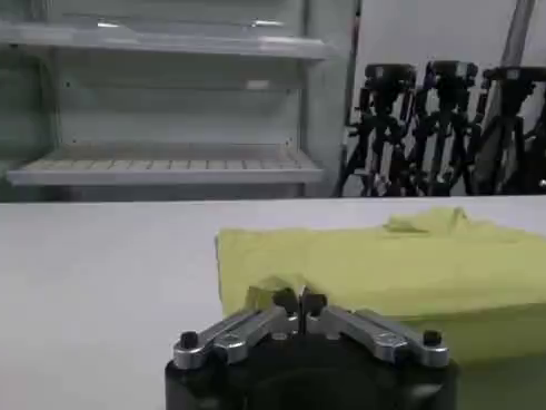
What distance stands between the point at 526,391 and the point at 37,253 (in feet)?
1.74

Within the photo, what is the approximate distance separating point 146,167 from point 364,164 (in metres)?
0.77

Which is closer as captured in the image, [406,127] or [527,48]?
[406,127]

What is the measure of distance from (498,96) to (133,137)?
1420 mm

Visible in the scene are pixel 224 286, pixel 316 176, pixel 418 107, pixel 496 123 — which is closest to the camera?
pixel 224 286

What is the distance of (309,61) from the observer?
132.7 centimetres

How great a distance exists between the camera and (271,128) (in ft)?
4.80

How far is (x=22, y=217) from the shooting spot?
22.17 inches

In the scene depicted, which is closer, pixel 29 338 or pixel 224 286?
pixel 29 338

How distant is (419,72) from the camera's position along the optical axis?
67.08 inches

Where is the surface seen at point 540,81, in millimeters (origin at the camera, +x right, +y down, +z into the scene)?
(950, -435, 1285)

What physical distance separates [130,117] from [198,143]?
0.26 metres

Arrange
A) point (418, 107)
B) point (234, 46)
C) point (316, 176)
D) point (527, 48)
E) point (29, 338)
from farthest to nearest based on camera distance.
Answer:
point (527, 48) > point (418, 107) > point (316, 176) > point (234, 46) > point (29, 338)

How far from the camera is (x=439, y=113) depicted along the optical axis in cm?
135.7

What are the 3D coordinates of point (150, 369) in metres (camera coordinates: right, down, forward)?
(-0.096, 0.129, 0.287)

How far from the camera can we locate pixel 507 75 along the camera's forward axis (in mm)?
1366

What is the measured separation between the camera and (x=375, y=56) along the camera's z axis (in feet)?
5.36

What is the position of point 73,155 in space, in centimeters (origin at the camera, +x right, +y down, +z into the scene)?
(-65.9, -16.4, 121.8)

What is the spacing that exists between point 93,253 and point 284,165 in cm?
81.0

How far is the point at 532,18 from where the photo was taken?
1.72m

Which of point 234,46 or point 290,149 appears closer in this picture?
point 234,46

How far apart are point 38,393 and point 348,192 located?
4.472 ft

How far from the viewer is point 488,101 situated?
1.52 meters
